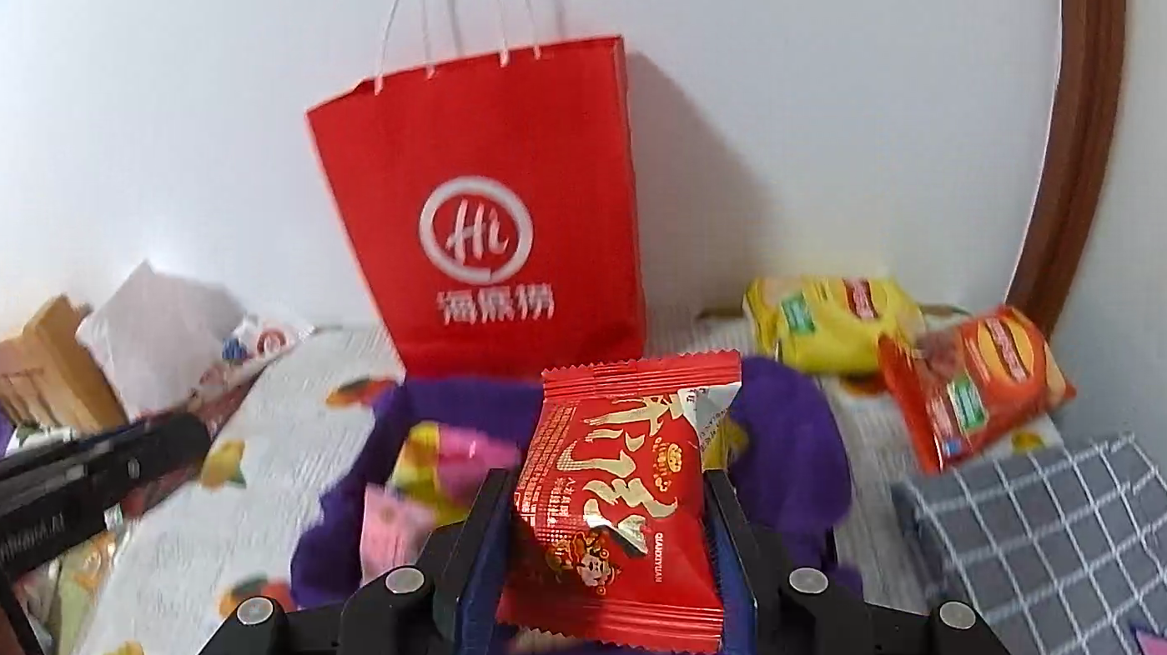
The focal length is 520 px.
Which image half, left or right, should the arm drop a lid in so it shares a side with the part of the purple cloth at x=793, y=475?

right

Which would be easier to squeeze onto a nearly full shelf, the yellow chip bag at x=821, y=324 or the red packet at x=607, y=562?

the red packet

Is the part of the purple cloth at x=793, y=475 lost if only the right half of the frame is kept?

no

